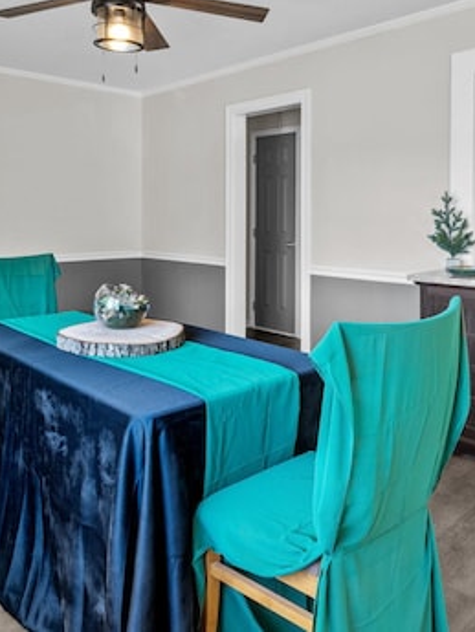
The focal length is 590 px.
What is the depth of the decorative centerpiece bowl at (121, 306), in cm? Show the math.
Opposite edges: (93, 306), (149, 306)
True size ≈ 21.2 cm
Size in the image = 149 - 93 = 56 px
Distance = focal length * true size / size in the image = 590 * 21.2 / 56 = 223.4 cm
